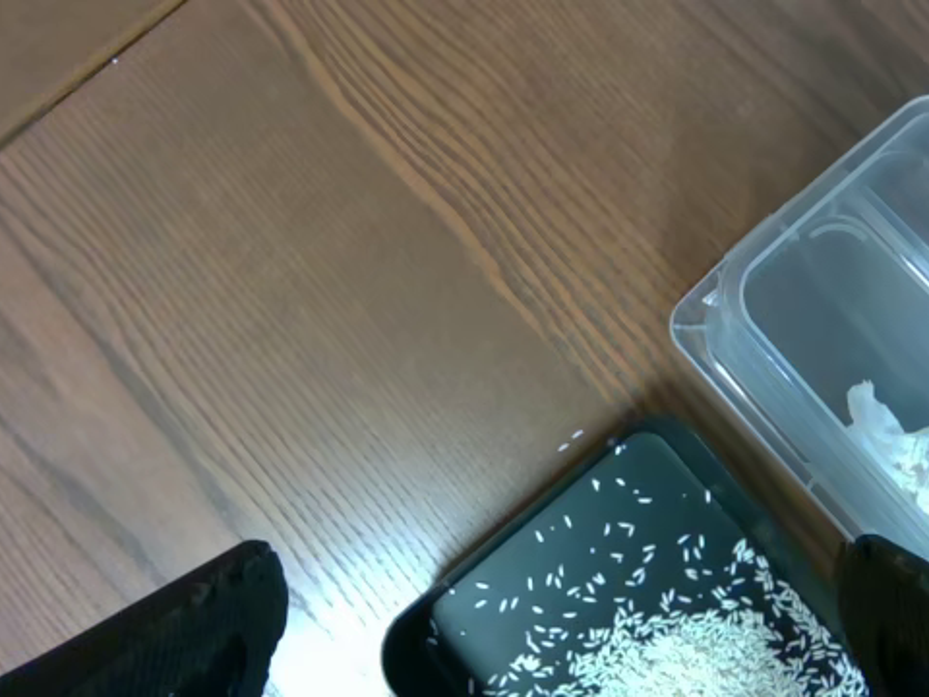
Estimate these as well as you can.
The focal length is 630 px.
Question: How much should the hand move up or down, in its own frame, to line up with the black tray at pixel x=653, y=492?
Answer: 14.4 cm down

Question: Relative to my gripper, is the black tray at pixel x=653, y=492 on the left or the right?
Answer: right

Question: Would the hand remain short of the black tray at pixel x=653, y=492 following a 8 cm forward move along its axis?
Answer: yes

